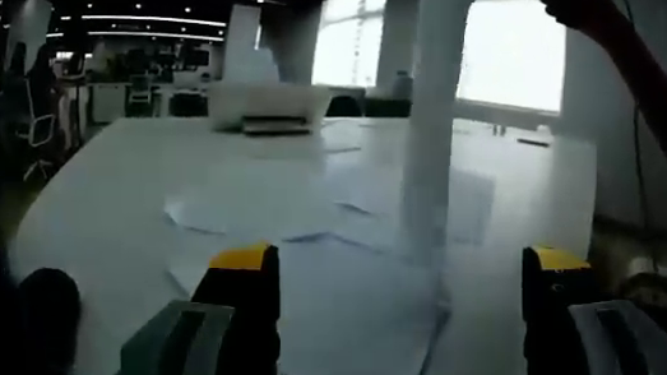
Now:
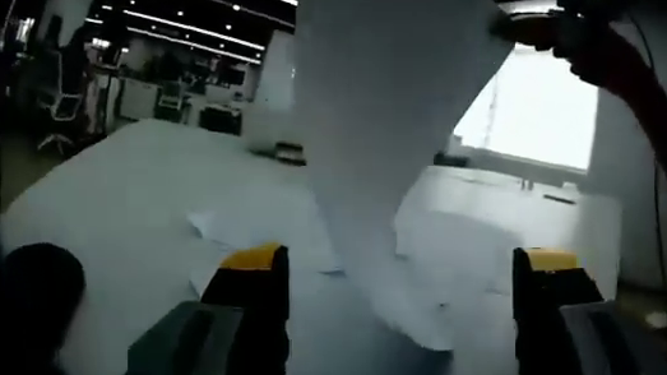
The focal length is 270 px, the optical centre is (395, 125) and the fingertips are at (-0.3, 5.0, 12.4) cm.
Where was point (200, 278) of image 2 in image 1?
[182, 271]
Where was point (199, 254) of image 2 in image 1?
[176, 243]
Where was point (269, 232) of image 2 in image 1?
[244, 212]
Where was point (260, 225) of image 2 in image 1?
[235, 205]
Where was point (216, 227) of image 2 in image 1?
[190, 213]
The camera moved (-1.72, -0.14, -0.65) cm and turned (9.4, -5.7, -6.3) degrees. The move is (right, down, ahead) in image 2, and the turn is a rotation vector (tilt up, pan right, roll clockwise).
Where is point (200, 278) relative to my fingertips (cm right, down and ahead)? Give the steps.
Same point in image 1: (182, 271)
Lens distortion: too large to triangulate
Depth by eye ≈ 15.1 cm
Right of the camera ≈ -16.2 cm
Down from the camera ≈ 12.7 cm
From the fingertips = (right, down, depth) - fingertips = (-16.2, 12.7, 15.1) - (-0.3, 5.0, 12.4) = (-15.9, 7.7, 2.7) cm
Between the fingers? no
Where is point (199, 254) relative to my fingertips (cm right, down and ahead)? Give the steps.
Same point in image 1: (176, 243)
Lens distortion: too large to triangulate
Depth by eye ≈ 18.2 cm
Right of the camera ≈ -18.6 cm
Down from the camera ≈ 12.3 cm
From the fingertips = (right, down, depth) - fingertips = (-18.6, 12.3, 18.2) - (-0.3, 5.0, 12.4) = (-18.3, 7.3, 5.8) cm
Between the fingers? no
